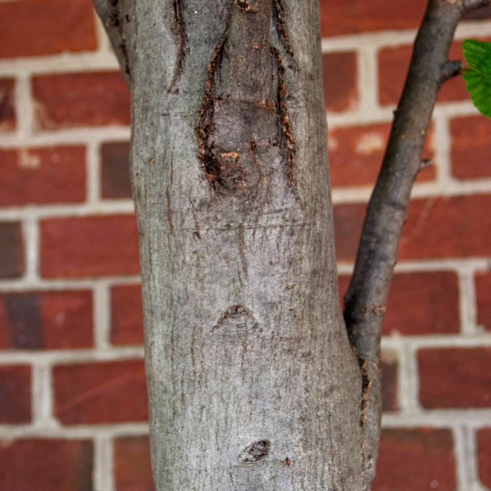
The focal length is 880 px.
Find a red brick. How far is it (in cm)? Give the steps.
Position in the image: (420, 303)
Edge pixels: (340, 294), (458, 305)
Size in pixels = √((458 − 340)² + (305 − 294)²) = 119 px
Real size ≈ 10.5 cm
Depth = focal length × real size / size in pixels = 880 × 10.5 / 119 = 77.6 cm
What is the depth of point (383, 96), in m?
0.79
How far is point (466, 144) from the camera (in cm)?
78.3
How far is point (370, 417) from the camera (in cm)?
47.2
